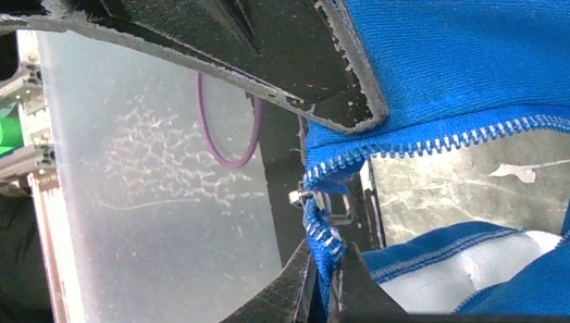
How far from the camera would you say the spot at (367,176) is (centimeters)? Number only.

42.3

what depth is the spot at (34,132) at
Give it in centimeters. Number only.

77.5

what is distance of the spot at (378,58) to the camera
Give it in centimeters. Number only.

12.1

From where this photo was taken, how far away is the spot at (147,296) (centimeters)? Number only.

61.8

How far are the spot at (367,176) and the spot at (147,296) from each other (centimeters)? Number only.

35.2

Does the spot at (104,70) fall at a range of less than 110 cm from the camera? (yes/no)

yes

